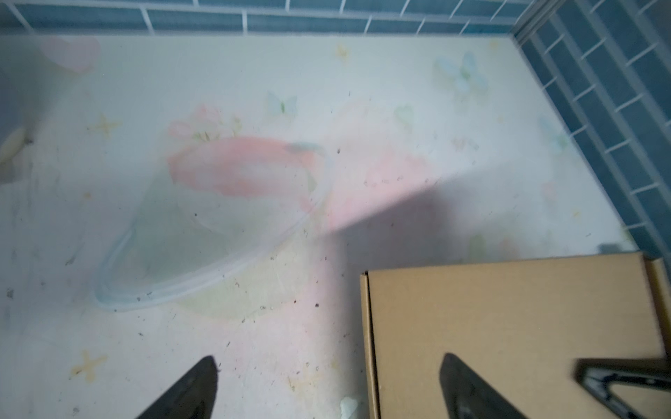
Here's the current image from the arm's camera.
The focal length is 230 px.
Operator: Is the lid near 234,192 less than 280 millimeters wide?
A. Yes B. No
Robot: A
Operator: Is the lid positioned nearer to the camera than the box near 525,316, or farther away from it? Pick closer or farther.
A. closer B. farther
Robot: B
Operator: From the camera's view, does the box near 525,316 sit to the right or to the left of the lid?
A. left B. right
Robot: B
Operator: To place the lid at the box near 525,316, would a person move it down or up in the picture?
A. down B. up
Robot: A
